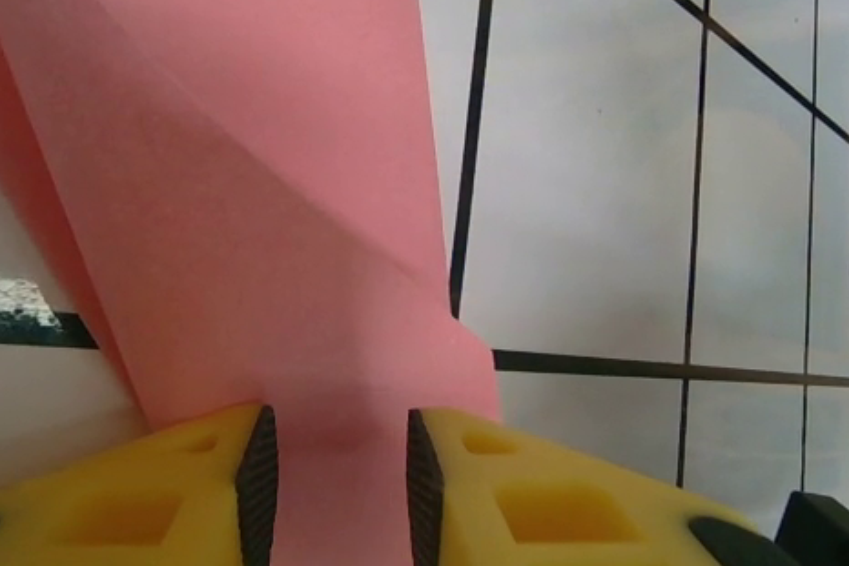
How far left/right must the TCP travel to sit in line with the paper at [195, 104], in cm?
Left by 1.9 cm
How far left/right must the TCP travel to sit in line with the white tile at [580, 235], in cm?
Right by 5.3 cm
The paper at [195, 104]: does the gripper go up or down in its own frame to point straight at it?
Up
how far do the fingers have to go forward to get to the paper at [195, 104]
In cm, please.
1.9 cm
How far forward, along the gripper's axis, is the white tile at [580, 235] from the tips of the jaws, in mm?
68 mm
